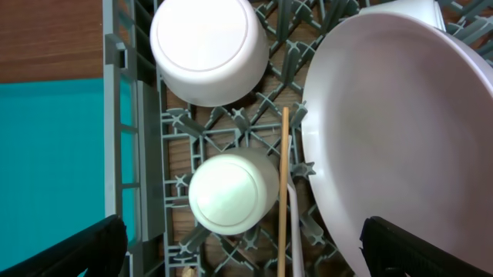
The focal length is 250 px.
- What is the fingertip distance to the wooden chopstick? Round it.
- 16 cm away.
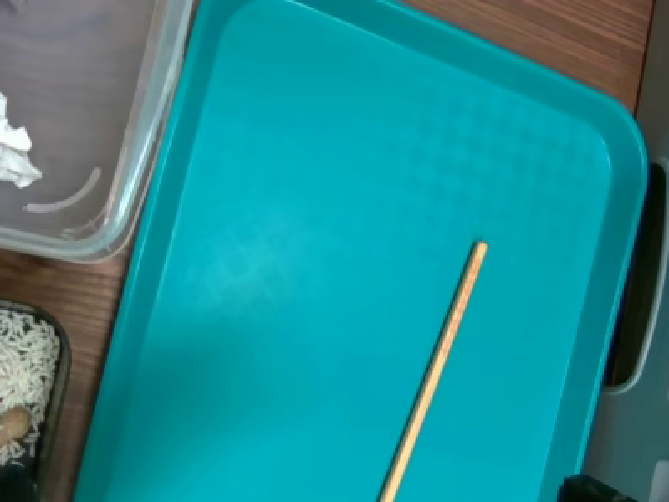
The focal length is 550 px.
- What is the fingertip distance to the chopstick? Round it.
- 26 cm away.
